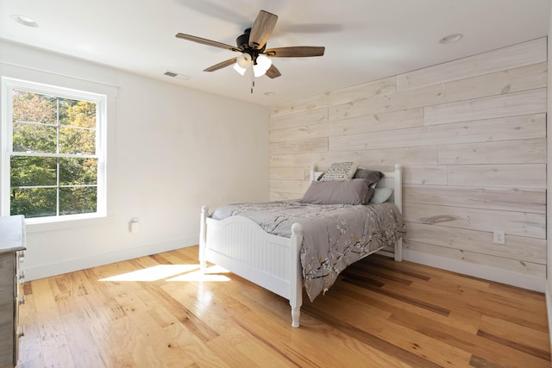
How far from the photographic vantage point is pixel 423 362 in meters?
1.48

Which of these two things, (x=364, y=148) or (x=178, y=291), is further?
(x=364, y=148)

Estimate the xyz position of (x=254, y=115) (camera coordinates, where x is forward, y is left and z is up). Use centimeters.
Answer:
(452, 37, 117)

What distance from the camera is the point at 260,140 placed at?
15.2 feet

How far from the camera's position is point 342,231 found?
214 centimetres

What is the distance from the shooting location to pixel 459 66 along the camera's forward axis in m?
2.75

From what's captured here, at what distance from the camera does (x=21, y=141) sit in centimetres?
258

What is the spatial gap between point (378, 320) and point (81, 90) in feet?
11.6

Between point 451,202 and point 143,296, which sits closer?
point 143,296

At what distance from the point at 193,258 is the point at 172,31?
7.88ft

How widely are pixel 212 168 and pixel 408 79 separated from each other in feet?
9.25

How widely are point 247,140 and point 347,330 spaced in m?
3.29

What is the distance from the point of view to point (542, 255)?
2.35 meters

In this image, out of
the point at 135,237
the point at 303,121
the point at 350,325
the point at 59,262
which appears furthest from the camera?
the point at 303,121

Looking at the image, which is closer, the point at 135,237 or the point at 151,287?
the point at 151,287

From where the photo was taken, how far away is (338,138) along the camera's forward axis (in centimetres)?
377

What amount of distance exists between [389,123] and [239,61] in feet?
6.83

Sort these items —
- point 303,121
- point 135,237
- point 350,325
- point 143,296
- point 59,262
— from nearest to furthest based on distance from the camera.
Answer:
point 350,325
point 143,296
point 59,262
point 135,237
point 303,121

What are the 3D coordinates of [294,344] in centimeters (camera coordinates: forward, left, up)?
(164, -11, -99)

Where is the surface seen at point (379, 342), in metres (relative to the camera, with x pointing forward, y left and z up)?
(1.66, -0.65, -0.99)

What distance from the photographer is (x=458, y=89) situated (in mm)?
2760

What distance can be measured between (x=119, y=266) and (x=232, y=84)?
2.59 metres

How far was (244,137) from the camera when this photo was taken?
4.38 m
